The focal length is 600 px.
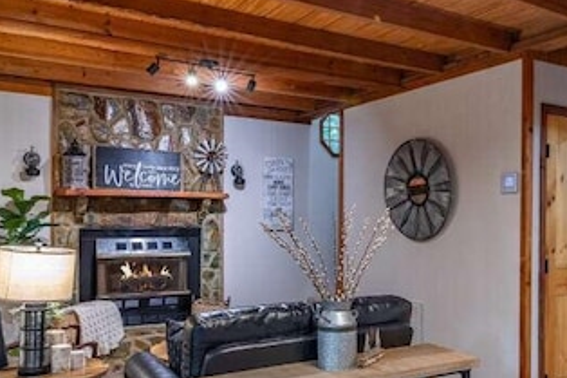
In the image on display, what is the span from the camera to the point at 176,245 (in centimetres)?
604

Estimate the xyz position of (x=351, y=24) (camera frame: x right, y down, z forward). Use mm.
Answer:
(444, -1044, 3866)

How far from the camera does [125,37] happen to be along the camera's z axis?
407cm

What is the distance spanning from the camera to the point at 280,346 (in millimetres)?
2659

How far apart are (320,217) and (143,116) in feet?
7.21

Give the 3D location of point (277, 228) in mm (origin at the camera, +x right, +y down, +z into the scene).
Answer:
(-47, 438, 6598)

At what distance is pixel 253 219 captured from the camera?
255 inches

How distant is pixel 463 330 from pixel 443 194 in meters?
1.02

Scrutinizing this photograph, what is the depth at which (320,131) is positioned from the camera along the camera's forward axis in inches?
272

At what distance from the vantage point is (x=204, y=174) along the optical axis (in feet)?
20.3

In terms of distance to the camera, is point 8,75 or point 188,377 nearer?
point 188,377

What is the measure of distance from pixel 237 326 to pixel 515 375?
2147 millimetres

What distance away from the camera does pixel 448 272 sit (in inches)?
173

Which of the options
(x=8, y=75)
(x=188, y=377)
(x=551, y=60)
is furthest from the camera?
(x=8, y=75)

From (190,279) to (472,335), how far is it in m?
2.97

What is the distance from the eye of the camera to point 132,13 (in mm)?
3501

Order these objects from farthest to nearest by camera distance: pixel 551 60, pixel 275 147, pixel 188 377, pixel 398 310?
pixel 275 147 > pixel 551 60 > pixel 398 310 > pixel 188 377

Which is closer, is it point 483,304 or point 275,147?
point 483,304

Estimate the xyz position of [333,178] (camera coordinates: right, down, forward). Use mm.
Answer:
(590, -120, 6920)

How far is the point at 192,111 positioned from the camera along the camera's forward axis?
619 centimetres

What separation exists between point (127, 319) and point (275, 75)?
2630mm

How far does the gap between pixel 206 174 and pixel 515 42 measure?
3391mm

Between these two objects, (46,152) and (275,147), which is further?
(275,147)
